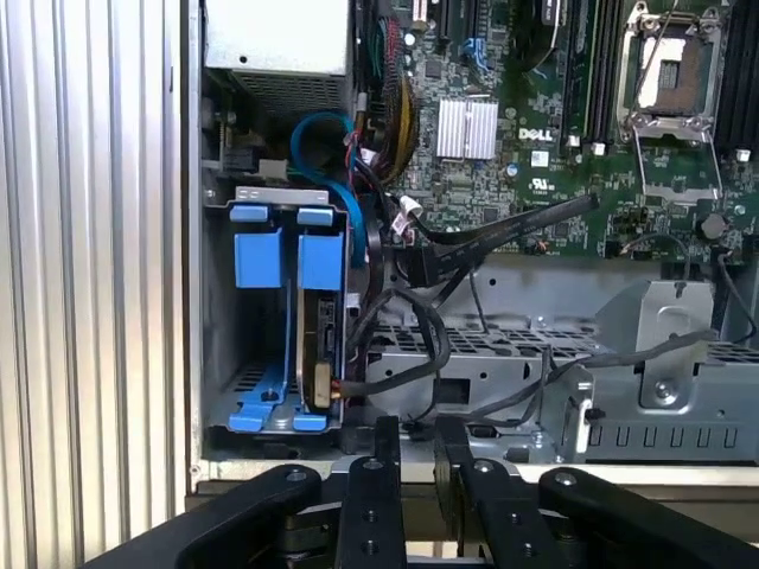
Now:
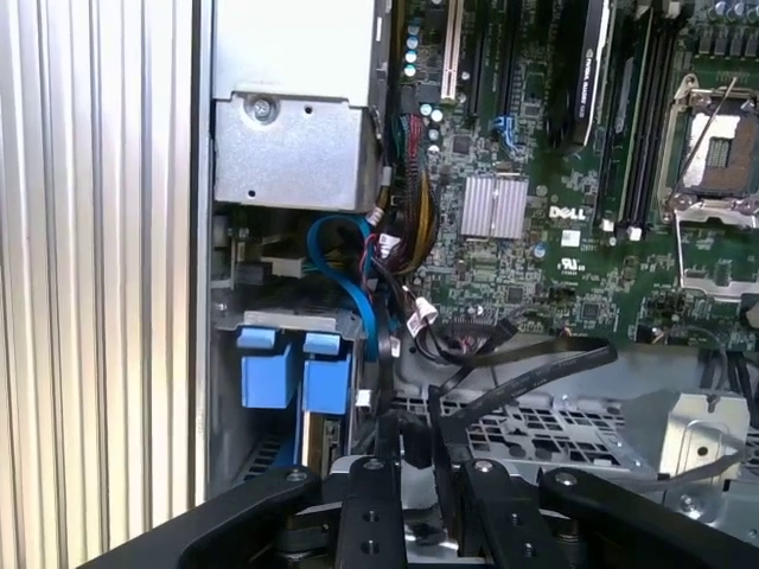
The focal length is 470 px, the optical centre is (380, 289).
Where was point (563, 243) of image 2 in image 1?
[533, 164]
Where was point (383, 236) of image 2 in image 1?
[364, 151]
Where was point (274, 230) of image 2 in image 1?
[259, 128]
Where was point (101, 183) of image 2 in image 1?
[68, 118]
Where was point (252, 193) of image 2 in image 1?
[243, 59]
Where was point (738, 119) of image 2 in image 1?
[683, 42]
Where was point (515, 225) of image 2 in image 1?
[487, 146]
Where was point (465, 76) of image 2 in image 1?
[435, 1]
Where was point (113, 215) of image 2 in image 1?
[81, 151]
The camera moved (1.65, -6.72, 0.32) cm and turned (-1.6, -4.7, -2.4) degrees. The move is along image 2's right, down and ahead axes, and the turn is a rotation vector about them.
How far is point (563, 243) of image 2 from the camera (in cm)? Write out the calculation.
Same point in image 1: (533, 164)
Lens distortion: small
Corrected for the turn = (533, 164) rotated by (1.6, 4.7, 2.4) degrees = (584, 153)
Parallax in y = 153 - 243 = -90 px
Pixels from centre = 153 - 289 = -136 px
Depth = (focal length · move down - pixels from centre · move ahead) / parallax = (470 · (-6.72) - (-136) · 0.32) / (-90) = (-3158.4 - (-43.52)) / (-90) = -3114.88 / (-90) = 34.6 cm
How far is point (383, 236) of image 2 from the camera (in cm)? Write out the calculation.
Same point in image 1: (364, 151)
Lens distortion: small
Corrected for the turn = (364, 151) rotated by (1.6, 4.7, 2.4) degrees = (409, 137)
Parallax in y = 137 - 236 = -99 px
Pixels from centre = 137 - 289 = -152 px
Depth = (focal length · move down - pixels from centre · move ahead) / parallax = (470 · (-6.72) - (-152) · 0.32) / (-99) = (-3158.4 - (-48.64)) / (-99) = -3109.76 / (-99) = 31.4 cm
